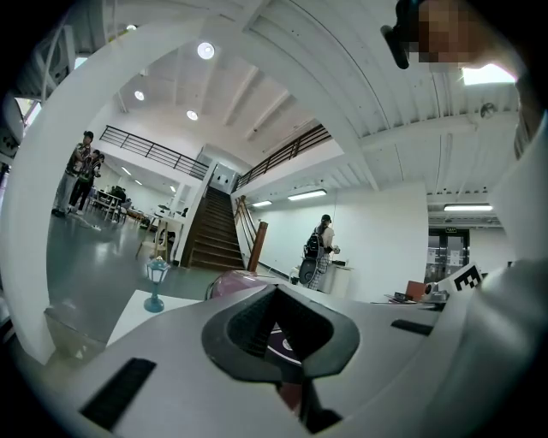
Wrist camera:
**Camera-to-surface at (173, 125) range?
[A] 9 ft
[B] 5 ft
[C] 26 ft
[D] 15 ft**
[D]

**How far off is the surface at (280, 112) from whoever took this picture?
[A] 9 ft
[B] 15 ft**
[B]

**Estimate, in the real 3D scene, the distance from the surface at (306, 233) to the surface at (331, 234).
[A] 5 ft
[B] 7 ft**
[A]

